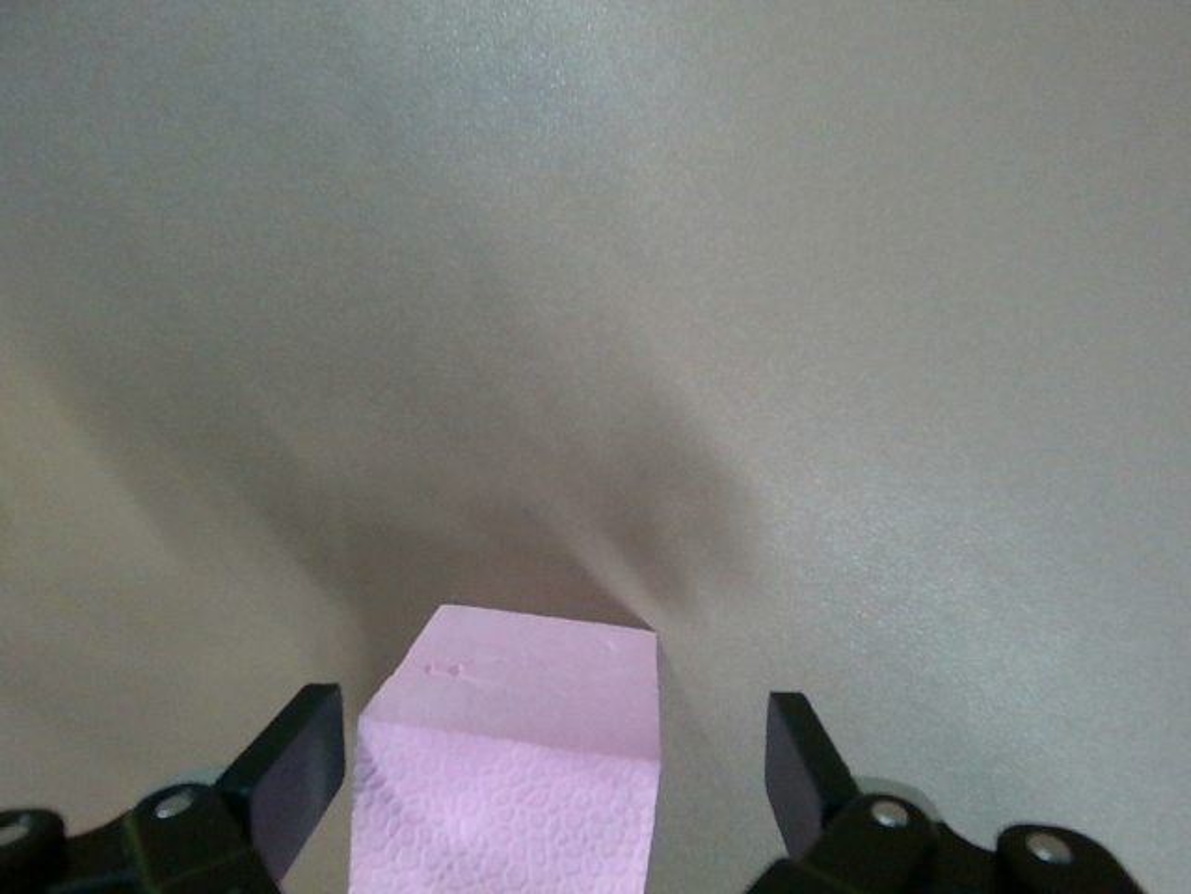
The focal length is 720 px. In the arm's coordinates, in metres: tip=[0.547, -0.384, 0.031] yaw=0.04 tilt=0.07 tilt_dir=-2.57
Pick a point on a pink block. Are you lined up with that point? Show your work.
Pink block: pixel (510, 749)
Spot straight below the gripper: (556, 727)
Offset right in the picture ≈ -0.004 m
Offset up in the picture ≈ 0.012 m (as if seen from straight overhead; perspective puts the point's pixel below the landing spot)
Picture right, in the arm's axes = (cos(yaw), sin(yaw)) = (cos(0.04), sin(0.04)) = (0.999, 0.040)
Picture up, in the arm's axes = (-sin(yaw), cos(yaw)) = (-0.040, 0.999)
Move = offset right * picture right + offset up * picture up = -0.004 * (0.999, 0.040) + 0.012 * (-0.040, 0.999) = (-0.004, 0.012) m
Goal = tip + move = (0.547, -0.384) + (-0.004, 0.012) = (0.543, -0.372) m
Distance to move = sqrt((-0.004)^2 + 0.012^2) = 0.013 m
Lined up (within 0.02 m)? 0.013 < 0.02, so yes
